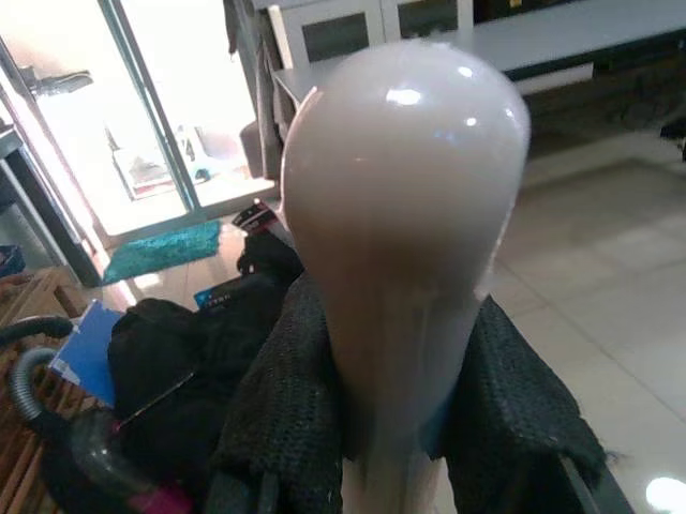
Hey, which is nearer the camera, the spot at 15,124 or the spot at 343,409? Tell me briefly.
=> The spot at 343,409 is nearer the lens.
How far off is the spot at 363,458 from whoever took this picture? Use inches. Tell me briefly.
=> I'd estimate 2.9 in.
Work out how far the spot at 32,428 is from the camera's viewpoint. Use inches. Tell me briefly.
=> Looks like 28.8 in.
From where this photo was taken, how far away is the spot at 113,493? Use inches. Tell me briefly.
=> That's 29.7 in.
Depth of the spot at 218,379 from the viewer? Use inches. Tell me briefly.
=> It's 31.5 in away.
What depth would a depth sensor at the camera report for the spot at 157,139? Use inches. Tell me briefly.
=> Somewhere near 73.0 in.
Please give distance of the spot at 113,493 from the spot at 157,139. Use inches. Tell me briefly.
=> approx 58.3 in
